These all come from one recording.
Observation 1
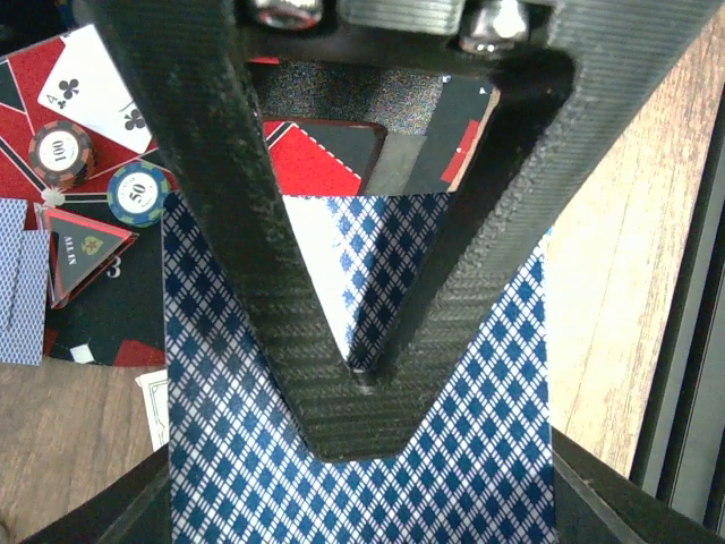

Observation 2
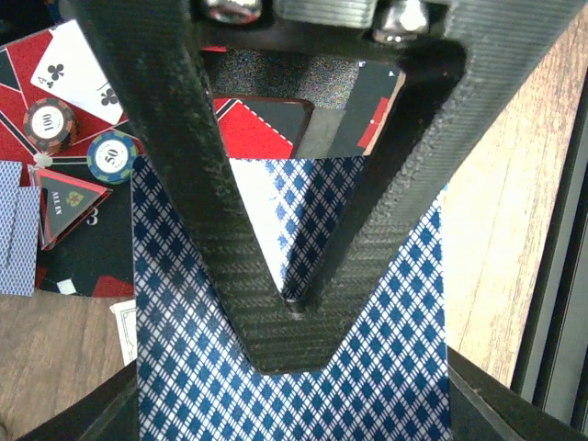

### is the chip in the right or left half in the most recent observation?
Left

